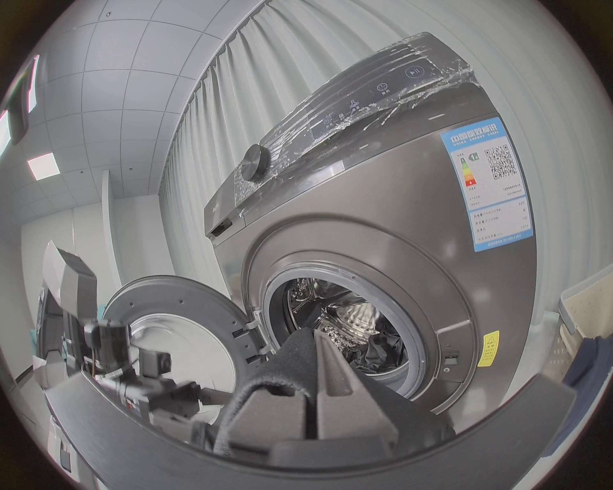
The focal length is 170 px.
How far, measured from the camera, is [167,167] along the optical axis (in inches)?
96.08

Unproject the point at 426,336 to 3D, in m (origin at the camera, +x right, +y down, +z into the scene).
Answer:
(0.142, 0.110, 0.156)

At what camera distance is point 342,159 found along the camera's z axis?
0.163 meters

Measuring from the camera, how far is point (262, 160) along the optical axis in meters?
0.216

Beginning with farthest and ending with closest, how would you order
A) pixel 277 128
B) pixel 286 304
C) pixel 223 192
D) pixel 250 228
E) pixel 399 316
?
pixel 286 304, pixel 223 192, pixel 250 228, pixel 277 128, pixel 399 316

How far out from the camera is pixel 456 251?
0.398 feet

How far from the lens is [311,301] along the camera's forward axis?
0.643m

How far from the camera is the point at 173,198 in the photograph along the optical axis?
90.40 inches

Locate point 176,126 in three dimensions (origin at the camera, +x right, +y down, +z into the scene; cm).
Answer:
(-198.4, -179.3, 176.6)

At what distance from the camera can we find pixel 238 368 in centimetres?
32.4

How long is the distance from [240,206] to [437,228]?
0.945 feet

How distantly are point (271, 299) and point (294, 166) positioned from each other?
245mm

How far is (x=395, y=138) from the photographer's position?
0.128 meters

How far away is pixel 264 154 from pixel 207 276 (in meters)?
2.079

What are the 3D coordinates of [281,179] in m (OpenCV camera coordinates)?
(-0.036, -0.088, 0.215)

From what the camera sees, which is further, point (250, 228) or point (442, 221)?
point (250, 228)

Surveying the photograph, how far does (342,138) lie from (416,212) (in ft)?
0.347

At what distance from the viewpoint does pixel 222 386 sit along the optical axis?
299 millimetres

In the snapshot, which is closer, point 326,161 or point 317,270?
point 326,161

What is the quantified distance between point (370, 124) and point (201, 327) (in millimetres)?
457

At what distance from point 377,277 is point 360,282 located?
2.2 centimetres

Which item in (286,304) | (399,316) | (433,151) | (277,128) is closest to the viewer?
(433,151)

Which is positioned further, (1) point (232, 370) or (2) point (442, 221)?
(1) point (232, 370)
